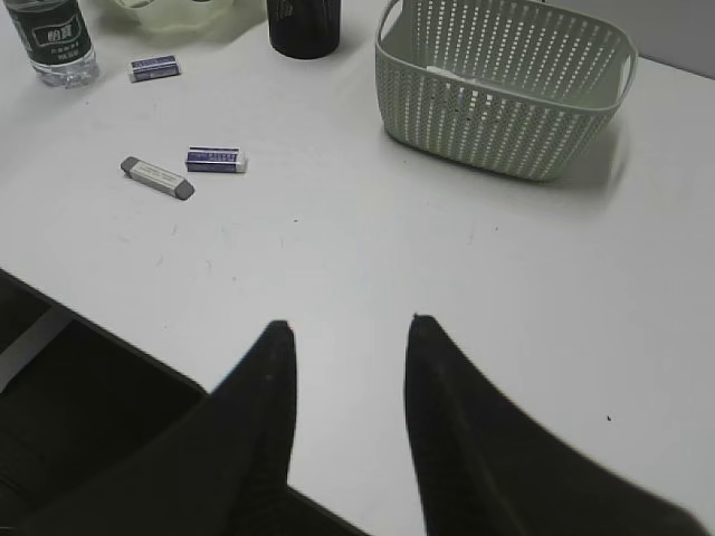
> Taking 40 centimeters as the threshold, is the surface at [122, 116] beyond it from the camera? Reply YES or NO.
YES.
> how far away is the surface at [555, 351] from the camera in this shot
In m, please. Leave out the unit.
0.382
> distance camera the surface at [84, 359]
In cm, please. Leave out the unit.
117.6
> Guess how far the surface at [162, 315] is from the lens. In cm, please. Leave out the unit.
38.7
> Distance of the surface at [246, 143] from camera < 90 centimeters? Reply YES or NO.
YES.
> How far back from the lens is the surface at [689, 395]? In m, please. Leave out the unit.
0.365
